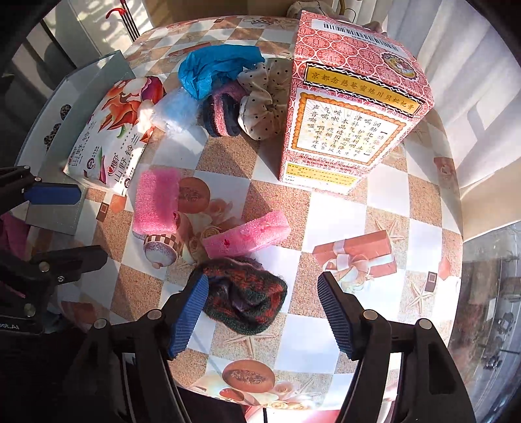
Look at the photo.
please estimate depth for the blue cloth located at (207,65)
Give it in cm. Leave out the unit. 15.8
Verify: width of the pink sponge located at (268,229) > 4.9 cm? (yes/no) no
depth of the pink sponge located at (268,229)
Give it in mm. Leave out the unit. 160
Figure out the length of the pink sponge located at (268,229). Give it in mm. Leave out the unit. 70
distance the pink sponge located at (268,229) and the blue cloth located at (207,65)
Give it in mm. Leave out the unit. 183
